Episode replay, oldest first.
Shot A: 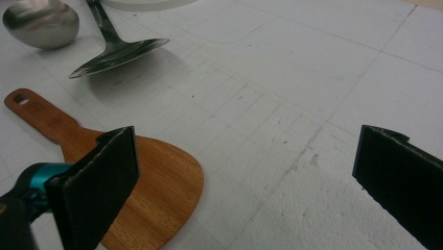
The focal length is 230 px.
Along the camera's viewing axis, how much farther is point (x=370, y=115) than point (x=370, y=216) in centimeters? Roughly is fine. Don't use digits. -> five centimetres
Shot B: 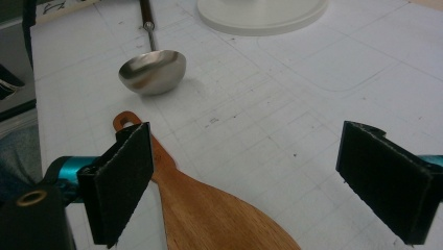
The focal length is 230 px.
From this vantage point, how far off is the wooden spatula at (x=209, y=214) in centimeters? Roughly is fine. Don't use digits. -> sixteen centimetres
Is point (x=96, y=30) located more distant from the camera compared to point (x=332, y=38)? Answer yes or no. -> yes
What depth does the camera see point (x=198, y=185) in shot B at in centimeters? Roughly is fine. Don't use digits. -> eighteen centimetres
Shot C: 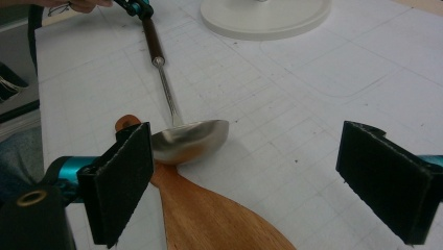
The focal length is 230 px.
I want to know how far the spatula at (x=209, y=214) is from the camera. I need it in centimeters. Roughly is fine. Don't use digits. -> sixteen centimetres
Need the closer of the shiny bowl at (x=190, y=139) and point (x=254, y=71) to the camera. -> the shiny bowl at (x=190, y=139)
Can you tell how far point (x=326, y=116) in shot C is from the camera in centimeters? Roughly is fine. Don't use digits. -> twenty-two centimetres
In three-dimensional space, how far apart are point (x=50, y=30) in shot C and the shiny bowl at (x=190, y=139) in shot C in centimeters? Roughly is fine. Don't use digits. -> forty-two centimetres
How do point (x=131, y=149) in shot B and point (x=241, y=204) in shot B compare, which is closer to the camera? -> point (x=131, y=149) in shot B
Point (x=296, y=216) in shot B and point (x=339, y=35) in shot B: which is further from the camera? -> point (x=339, y=35) in shot B
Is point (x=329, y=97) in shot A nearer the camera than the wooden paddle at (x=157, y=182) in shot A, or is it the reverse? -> the wooden paddle at (x=157, y=182) in shot A
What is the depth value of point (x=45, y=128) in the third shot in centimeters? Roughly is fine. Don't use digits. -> twenty-five centimetres
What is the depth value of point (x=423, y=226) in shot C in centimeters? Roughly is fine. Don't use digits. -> six centimetres
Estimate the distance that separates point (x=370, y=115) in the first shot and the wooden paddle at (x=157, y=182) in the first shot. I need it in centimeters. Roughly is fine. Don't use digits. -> eighteen centimetres
